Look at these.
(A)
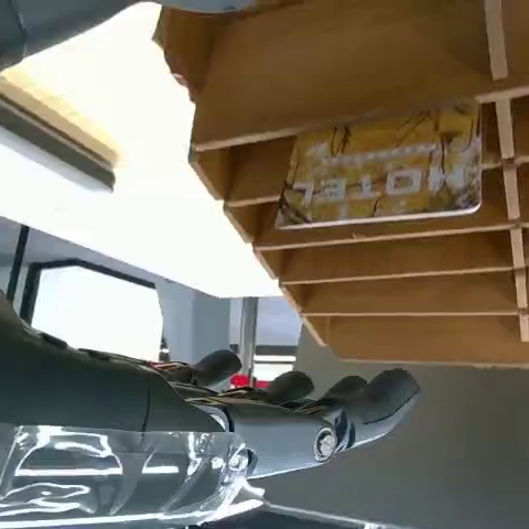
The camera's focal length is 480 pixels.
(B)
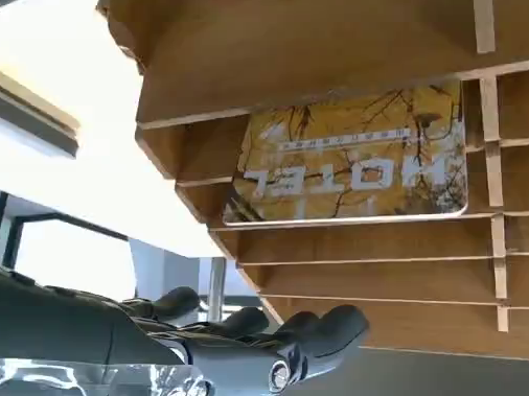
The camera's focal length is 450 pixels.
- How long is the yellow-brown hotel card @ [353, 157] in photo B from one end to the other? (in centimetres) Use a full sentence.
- The real-world length of the yellow-brown hotel card @ [353, 157] in photo B comes to approximately 5.1 cm.
